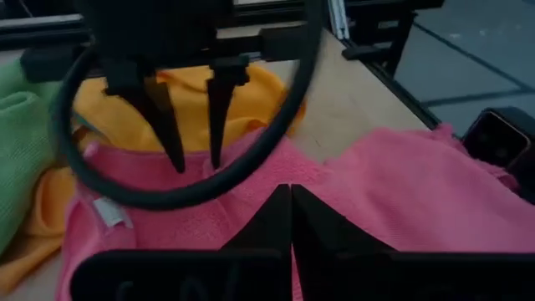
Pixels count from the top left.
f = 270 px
How far ahead of your fingertips is the pink towel at (426,197), counting only the way the gripper faces (millimetres)? ~79mm.
After going 200mm forward, am I still short of the green towel at (27,141)? No.
How much approach distance remains between the fingertips and the orange towel at (125,130) (millimetres)? ~141mm.
Quick one: lateral offset from the jaws to the orange towel at (125,130) (millimetres)? Left: 142mm.
The green towel at (27,141) sideways from the fingers: how far (millimetres)? Left: 199mm.
